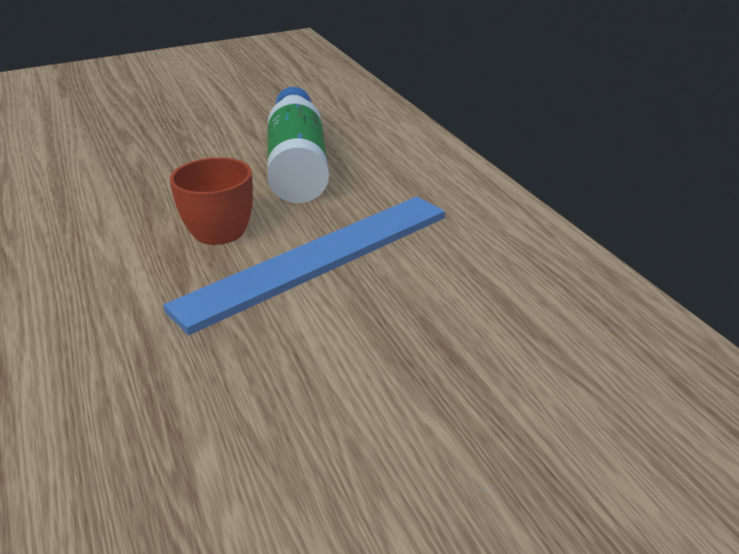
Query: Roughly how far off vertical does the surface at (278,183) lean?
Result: 0°
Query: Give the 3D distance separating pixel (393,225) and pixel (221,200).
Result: 0.11 meters
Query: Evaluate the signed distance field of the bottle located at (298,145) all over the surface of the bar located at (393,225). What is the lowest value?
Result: 0.04 meters
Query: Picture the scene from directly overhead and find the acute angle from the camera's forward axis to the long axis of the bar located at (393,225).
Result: 51°
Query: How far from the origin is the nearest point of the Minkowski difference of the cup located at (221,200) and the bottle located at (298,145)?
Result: 0.02 meters
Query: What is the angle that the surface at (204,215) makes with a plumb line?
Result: 7°
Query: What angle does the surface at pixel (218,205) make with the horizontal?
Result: 87°
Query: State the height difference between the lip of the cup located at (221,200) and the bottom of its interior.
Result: 0.03 meters
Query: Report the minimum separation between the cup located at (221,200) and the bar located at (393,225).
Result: 0.04 meters
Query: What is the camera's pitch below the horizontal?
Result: 34°
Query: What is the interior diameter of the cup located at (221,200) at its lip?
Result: 0.05 meters
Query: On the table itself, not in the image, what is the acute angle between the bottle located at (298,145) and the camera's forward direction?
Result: 5°
